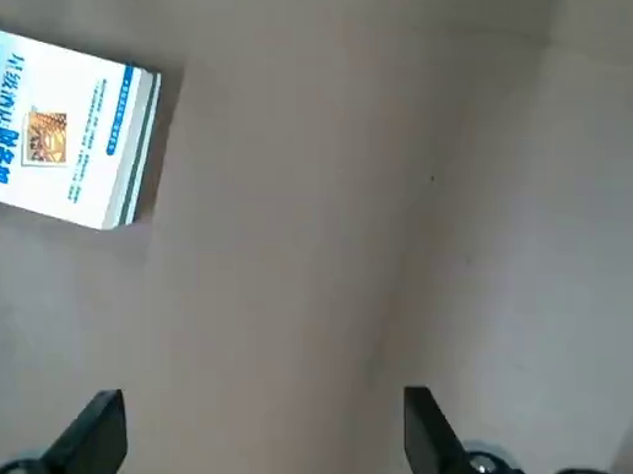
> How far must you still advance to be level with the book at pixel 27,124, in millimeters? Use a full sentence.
The forward offset of the book at pixel 27,124 from the gripper's fingertips along the approach axis is 334mm.
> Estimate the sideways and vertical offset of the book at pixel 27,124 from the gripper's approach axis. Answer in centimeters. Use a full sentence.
The in-plane displacement from the gripper axis to the book at pixel 27,124 amounts to 26cm left and 12cm up.
